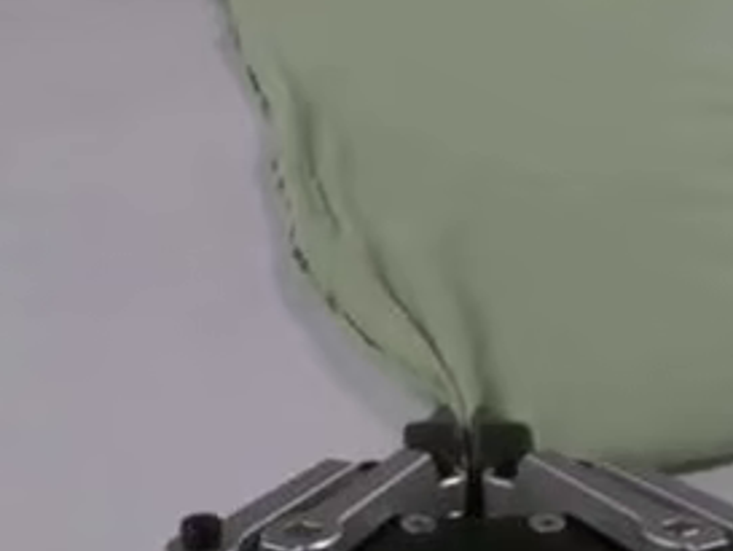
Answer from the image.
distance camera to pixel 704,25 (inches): 19.6
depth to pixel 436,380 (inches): 10.6
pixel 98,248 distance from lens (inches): 12.6
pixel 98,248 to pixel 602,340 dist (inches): 7.0
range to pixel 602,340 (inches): 10.8
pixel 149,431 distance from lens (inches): 9.8
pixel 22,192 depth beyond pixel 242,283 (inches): 1.9
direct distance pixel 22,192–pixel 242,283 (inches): 4.3
